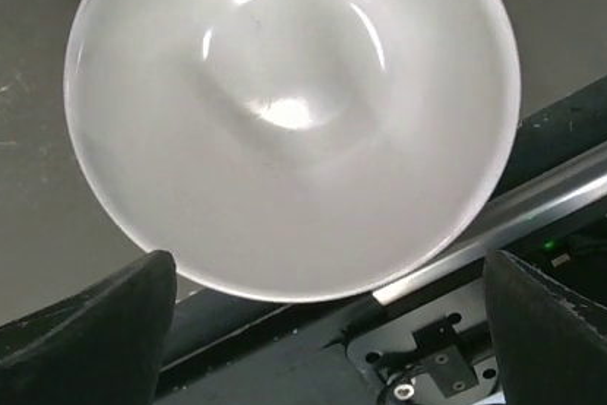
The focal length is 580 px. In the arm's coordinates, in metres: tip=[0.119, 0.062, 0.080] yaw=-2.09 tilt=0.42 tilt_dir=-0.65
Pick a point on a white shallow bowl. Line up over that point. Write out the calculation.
White shallow bowl: pixel (293, 84)
Where the gripper would land: (323, 181)
Error right in the image ≈ -0.009 m
Error up in the image ≈ 0.028 m
Image right, in the arm's axes = (cos(yaw), sin(yaw)) = (cos(-2.09), sin(-2.09)) = (-0.496, -0.868)
Image up, in the arm's axes = (-sin(yaw), cos(yaw)) = (0.868, -0.496)
Move = error right × image right + error up × image up = -0.009 × (-0.496, -0.868) + 0.028 × (0.868, -0.496) = (0.029, -0.006) m
Target = tip + move = (0.119, 0.062) + (0.029, -0.006) = (0.148, 0.056) m
Length of the move = √(0.029² + (-0.006)²) = 0.030 m
Already lined up (within 0.02 m)? 0.030 ≥ 0.02, so no
